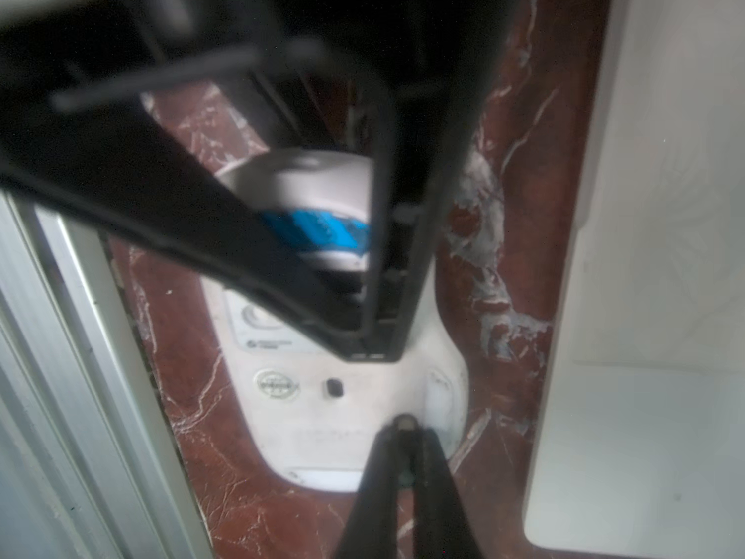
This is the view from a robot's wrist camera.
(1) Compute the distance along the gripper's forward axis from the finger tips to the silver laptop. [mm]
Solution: About 11mm
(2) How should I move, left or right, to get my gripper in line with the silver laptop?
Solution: Right
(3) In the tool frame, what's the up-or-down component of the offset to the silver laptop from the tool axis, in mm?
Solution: Down by 15mm
